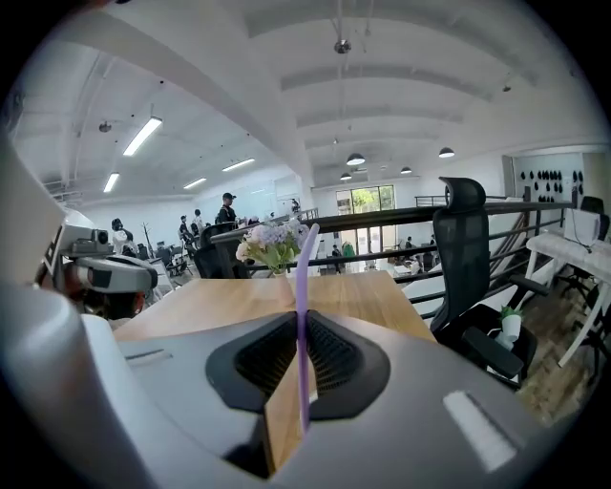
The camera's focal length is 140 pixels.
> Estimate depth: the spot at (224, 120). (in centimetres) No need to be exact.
The spot at (224, 120) lies at roughly 287 centimetres from the camera.
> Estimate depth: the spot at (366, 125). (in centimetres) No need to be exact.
The spot at (366, 125) lies at roughly 383 centimetres from the camera.
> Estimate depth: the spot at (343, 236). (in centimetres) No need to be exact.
The spot at (343, 236) lies at roughly 842 centimetres from the camera.
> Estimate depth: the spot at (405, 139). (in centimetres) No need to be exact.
The spot at (405, 139) lies at roughly 439 centimetres from the camera.
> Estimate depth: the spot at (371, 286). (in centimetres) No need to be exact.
The spot at (371, 286) lies at roughly 54 centimetres from the camera.
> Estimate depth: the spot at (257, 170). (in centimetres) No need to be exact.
The spot at (257, 170) lies at roughly 532 centimetres from the camera.
